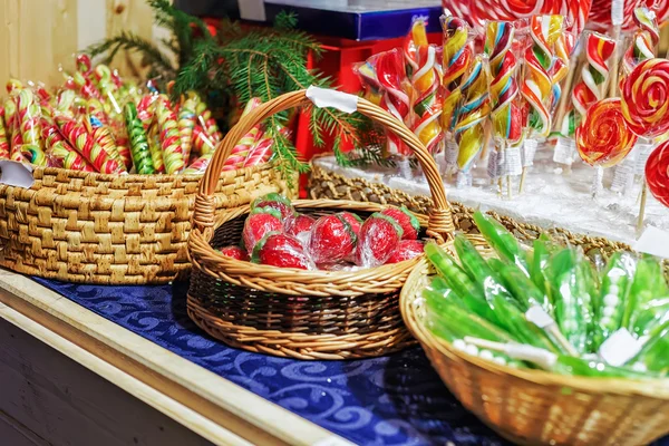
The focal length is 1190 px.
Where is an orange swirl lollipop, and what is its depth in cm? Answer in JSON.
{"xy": [604, 134], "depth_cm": 158.7}
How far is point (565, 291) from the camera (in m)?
1.293
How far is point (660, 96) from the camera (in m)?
1.476
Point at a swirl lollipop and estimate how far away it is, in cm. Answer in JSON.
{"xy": [503, 103], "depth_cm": 160.4}
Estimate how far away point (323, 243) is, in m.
1.457
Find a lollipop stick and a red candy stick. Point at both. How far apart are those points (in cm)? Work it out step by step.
Lollipop stick: at (565, 94), depth ≈ 178.9 cm
Red candy stick: at (87, 145), depth ≈ 167.1 cm
Offset in the image plane ≈ 69.7 cm
Depth offset = 178.9 - 167.1 = 11.8 cm
Distance = √(offset in the image plane² + depth offset²) = √(69.7² + 11.8²) = 70.7 cm
